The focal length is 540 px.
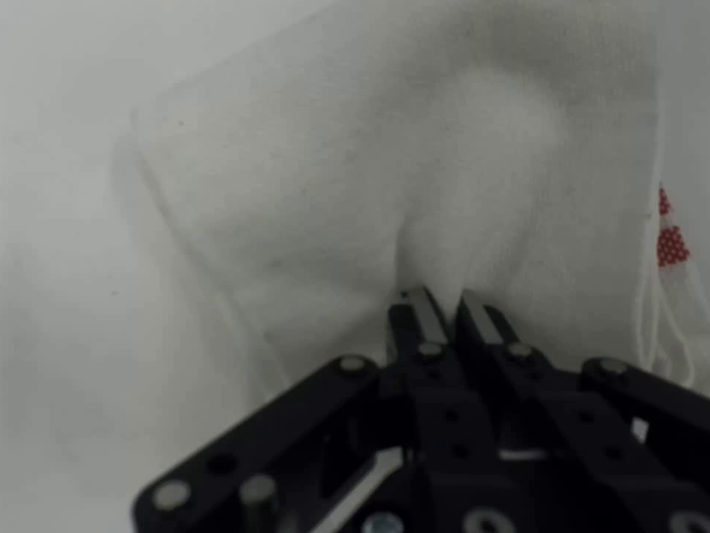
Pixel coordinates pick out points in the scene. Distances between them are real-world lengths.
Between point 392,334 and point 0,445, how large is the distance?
183 millimetres

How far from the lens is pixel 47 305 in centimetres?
20.9

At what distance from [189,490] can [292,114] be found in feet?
0.362

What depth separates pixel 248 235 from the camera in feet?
0.548

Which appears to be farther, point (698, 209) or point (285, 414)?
point (698, 209)

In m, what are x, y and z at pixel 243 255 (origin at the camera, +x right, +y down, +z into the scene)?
(-0.035, -0.003, 0.170)

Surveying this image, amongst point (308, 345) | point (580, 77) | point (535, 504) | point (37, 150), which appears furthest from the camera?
point (37, 150)

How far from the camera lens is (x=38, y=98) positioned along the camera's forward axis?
0.651 ft

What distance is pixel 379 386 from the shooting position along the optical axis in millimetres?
124

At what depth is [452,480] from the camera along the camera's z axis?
0.082 metres

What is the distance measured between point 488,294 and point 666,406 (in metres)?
0.060

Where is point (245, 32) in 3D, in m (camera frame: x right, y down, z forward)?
(-0.037, -0.080, 0.186)

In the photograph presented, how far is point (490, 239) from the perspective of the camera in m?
0.159

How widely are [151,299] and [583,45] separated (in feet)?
0.542

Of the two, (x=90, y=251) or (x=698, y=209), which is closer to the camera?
(x=698, y=209)

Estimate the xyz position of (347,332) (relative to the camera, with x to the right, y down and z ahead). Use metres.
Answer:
(-0.003, 0.021, 0.174)

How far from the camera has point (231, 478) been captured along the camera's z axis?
8.9 cm

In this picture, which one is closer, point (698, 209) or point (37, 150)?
point (698, 209)

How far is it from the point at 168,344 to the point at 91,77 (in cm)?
10.2

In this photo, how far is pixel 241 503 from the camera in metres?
0.087

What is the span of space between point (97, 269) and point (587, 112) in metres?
0.176

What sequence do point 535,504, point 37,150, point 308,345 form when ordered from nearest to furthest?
point 535,504 → point 308,345 → point 37,150

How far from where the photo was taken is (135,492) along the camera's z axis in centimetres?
21.5
